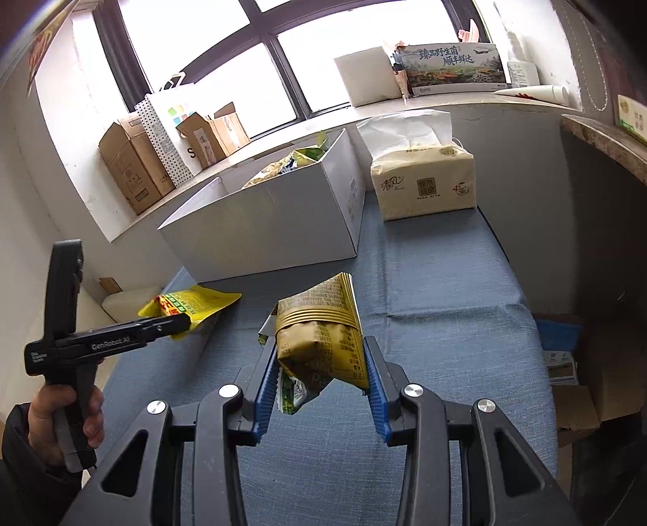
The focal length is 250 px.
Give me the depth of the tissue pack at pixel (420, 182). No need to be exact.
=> The camera is 27 centimetres from the tissue pack at pixel (420, 182).
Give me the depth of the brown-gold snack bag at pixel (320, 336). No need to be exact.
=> The camera is 10 centimetres from the brown-gold snack bag at pixel (320, 336).
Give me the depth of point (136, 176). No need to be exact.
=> The camera is 71 centimetres from point (136, 176).
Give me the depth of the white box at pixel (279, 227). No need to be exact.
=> The camera is 28 centimetres from the white box at pixel (279, 227).
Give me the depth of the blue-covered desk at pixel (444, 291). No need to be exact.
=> The camera is 21 centimetres from the blue-covered desk at pixel (444, 291).
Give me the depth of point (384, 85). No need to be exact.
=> The camera is 55 centimetres from point (384, 85).
